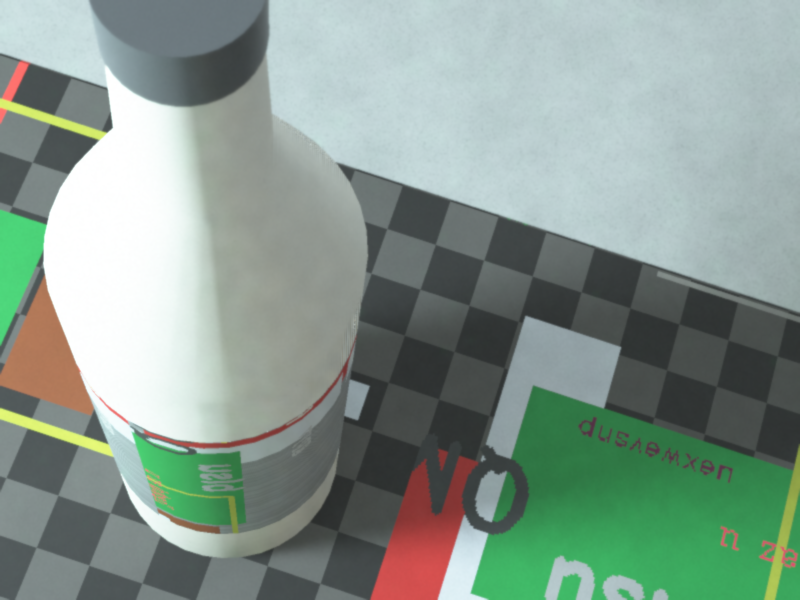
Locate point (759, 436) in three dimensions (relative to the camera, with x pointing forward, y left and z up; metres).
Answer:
(0.544, -0.131, -0.050)

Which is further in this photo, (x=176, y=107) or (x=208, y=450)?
(x=208, y=450)

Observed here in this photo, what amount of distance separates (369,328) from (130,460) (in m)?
0.144

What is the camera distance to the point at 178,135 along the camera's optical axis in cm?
26.7

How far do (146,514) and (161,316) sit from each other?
19.1 centimetres

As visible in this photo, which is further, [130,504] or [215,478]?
[130,504]

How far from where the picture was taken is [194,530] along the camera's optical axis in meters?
0.475

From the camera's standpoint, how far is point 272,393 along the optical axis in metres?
0.347

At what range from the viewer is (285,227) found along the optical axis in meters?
0.315

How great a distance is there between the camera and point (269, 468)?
410 millimetres

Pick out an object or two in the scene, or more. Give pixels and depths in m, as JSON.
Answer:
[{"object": "bottle", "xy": [208, 280], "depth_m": 0.312}]

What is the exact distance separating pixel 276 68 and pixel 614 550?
838 mm

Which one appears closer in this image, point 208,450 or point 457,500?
point 208,450

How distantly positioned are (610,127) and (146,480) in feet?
3.020

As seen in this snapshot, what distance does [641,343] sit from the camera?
553 mm

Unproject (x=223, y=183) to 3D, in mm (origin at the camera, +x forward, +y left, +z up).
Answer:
(287, 34, 22)

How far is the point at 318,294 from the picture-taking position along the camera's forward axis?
33.4 centimetres

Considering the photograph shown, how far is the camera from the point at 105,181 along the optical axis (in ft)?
1.018
